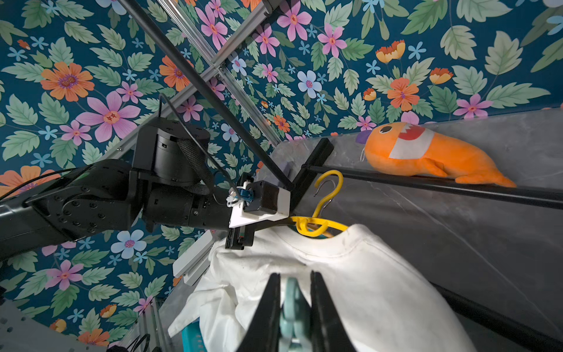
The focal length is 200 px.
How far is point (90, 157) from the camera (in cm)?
56.5
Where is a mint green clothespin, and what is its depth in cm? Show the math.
Location: (292, 304)
Endpoints: (280, 314), (310, 314)
Apparent size = 310 - 280 = 30 px
Actual size: about 1.1 cm
Depth = focal length * actual size / apparent size = 200 * 1.1 / 30 = 7.3 cm
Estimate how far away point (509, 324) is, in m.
0.212
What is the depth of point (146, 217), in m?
0.237
